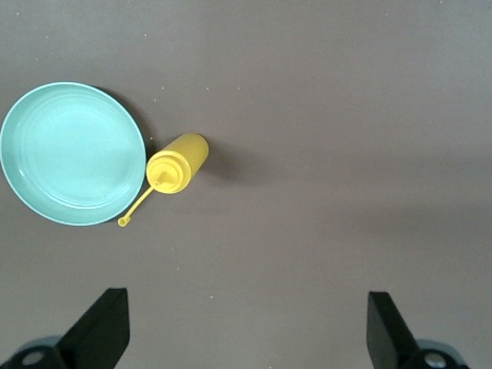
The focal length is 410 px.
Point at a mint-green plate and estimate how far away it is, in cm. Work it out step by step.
Position in the image: (71, 141)
Edges: (0, 153), (144, 153)
Size in pixels = 144 − 0 = 144 px
Actual size ≈ 19.6 cm
Depth = focal length × actual size / size in pixels = 410 × 19.6 / 144 = 55.8 cm
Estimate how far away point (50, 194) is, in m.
0.575
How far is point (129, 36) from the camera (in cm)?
54.0
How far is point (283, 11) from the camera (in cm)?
53.3
